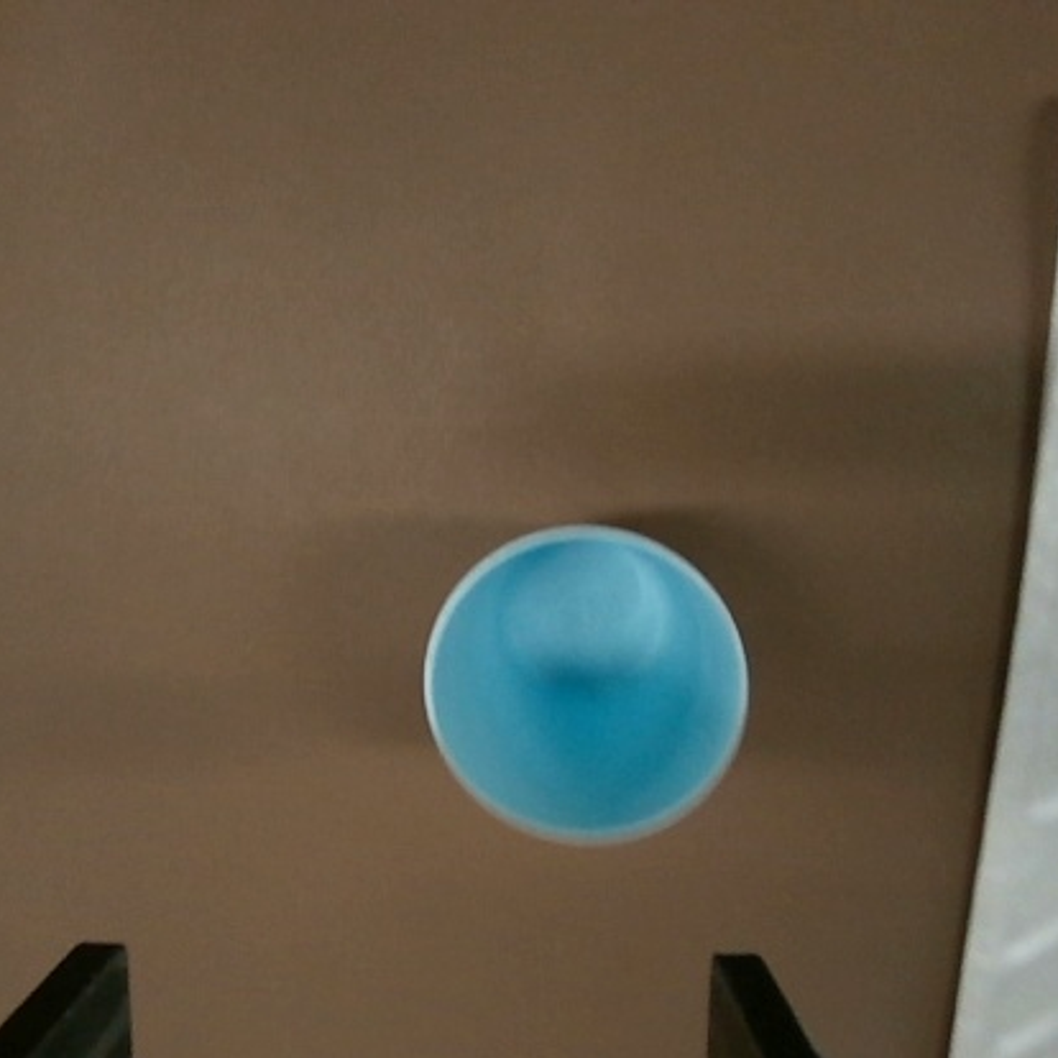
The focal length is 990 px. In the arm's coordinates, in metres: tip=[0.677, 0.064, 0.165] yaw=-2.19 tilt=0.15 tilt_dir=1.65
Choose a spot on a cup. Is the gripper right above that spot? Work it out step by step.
Cup: pixel (586, 686)
Going straight down, the gripper lands at: (509, 721)
Error right in the picture ≈ 0.026 m
Error up in the picture ≈ 0.014 m
Picture right, in the arm's axes = (cos(yaw), sin(yaw)) = (cos(-2.19), sin(-2.19)) = (-0.580, -0.814)
Picture up, in the arm's axes = (-sin(yaw), cos(yaw)) = (0.814, -0.580)
Move = error right * picture right + error up * picture up = 0.026 * (-0.580, -0.814) + 0.014 * (0.814, -0.580) = (-0.004, -0.029) m
Target = tip + move = (0.677, 0.064) + (-0.004, -0.029) = (0.673, 0.035) m
Distance to move = sqrt((-0.004)^2 + (-0.029)^2) = 0.029 m
Lined up (within 0.02 m)? 0.029 >= 0.02, so no
